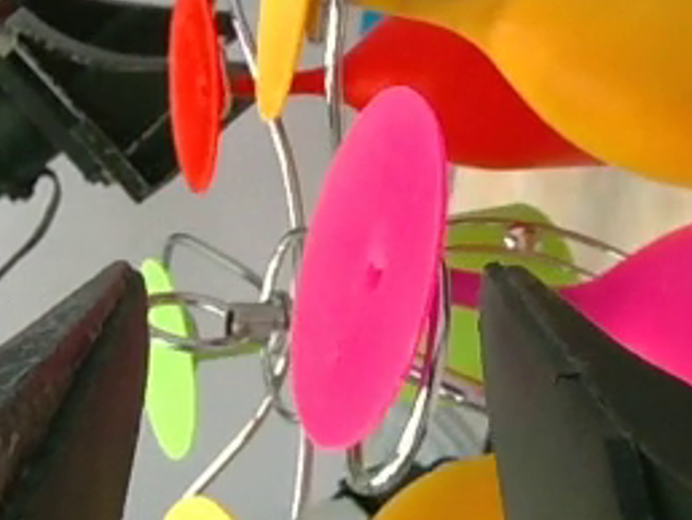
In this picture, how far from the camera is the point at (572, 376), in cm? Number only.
10.1
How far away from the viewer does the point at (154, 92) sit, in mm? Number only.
469
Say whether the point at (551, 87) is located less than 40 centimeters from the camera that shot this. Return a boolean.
true
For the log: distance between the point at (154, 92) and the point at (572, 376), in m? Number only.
0.392
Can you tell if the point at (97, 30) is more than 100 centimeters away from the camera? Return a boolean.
false
